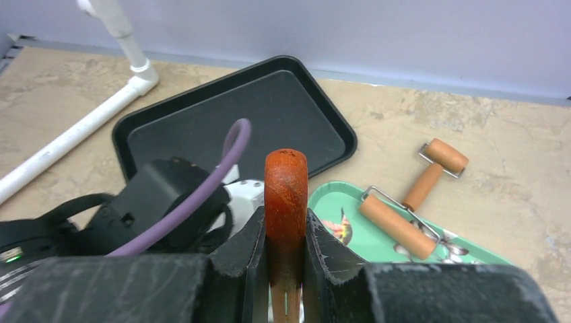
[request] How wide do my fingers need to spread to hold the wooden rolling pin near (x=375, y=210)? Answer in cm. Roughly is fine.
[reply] The wooden rolling pin near (x=375, y=210): about 3 centimetres.
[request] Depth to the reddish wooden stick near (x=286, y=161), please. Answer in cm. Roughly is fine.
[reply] Maybe 10 centimetres.
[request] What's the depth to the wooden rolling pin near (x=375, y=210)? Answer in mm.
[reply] 397 millimetres or so.
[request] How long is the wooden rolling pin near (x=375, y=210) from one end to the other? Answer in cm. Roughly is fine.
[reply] It comes to about 11 centimetres.
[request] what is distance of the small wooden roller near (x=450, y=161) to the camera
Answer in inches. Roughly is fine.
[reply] 17 inches or so.
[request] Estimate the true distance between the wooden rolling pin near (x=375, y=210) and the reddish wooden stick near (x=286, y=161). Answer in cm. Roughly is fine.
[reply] It's about 32 centimetres.
